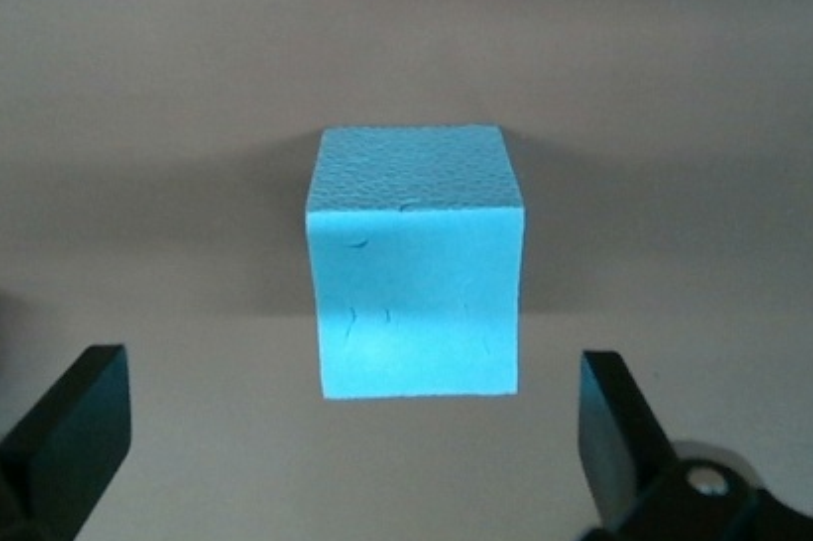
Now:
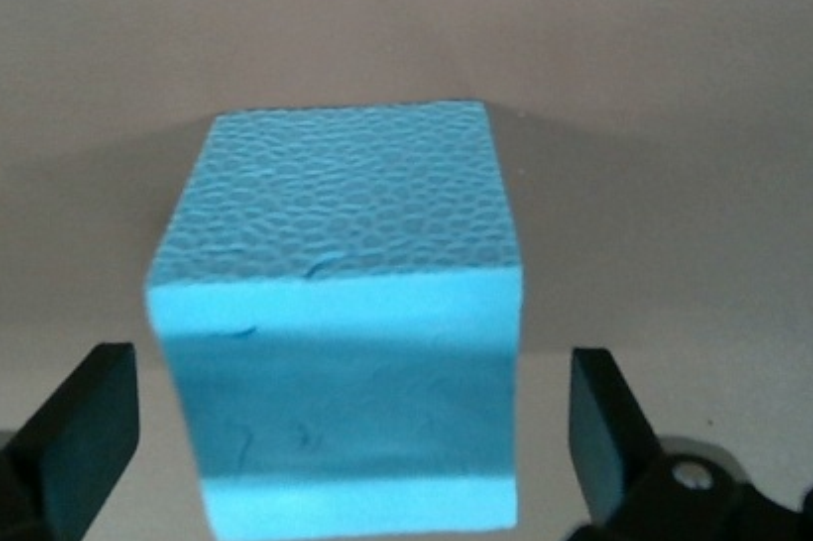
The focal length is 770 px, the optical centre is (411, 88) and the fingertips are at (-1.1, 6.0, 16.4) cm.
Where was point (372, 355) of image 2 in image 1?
[433, 263]
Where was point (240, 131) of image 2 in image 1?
[342, 138]
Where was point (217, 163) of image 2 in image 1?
[331, 154]
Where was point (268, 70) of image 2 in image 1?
[360, 100]
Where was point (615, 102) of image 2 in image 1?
[586, 129]
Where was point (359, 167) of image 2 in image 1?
[422, 159]
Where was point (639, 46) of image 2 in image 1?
[603, 92]
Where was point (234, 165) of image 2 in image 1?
[343, 156]
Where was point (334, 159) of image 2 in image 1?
[406, 154]
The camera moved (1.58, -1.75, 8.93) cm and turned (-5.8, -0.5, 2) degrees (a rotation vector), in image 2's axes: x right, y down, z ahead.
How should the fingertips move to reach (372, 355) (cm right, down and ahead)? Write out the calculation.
Match in image 1: (433, 263)
Lens distortion: small
With the camera's turn undone = (433, 263) rotated by (5.8, 0.5, -2) degrees = (444, 182)
Disparity in y = 182 - 355 = -173 px
Pixels from centre = 182 - 88 = 94 px
Depth = (focal length * move down - pixels from centre * move ahead) / disparity = (770 * (-1.75) - 94 * 8.93) / (-173) = (-1347.5 - 839.42) / (-173) = -2186.92 / (-173) = 12.6 cm
Right of the camera = (x - centre x) * depth / focal length = (372 - 411) * 12.6 / 770 = -0.6 cm
Down from the camera = (y - centre y) * depth / focal length = (355 - 88) * 12.6 / 770 = 4.4 cm
Offset = (right, down, depth) - fingertips = (-0.6, 4.4, 12.6) - (-1.1, 6.0, 16.4) = (0.5, -1.6, -3.8) cm
Is that point where the fingertips would close? no
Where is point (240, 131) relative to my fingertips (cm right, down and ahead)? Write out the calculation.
Match in image 1: (342, 138)
Lens distortion: small
With the camera's turn undone = (342, 138) rotated by (5.8, 0.5, -2) degrees = (349, 62)
Disparity in x = 349 - 240 = 109 px
Pixels from centre = 349 - 411 = -62 px
Depth = (focal length * move right - pixels from centre * move ahead) / disparity = (770 * 1.58 - (-62) * 8.93) / 109 = (1216.6 - (-553.66)) / 109 = 1770.26 / 109 = 16.2 cm
Right of the camera = (x - centre x) * depth / focal length = (240 - 411) * 16.2 / 770 = -3.6 cm
Down from the camera = (y - centre y) * depth / focal length = (131 - 88) * 16.2 / 770 = 0.9 cm
Offset = (right, down, depth) - fingertips = (-3.6, 0.9, 16.2) - (-1.1, 6.0, 16.4) = (-2.5, -5.1, -0.2) cm
Is that point where the fingertips would close? no
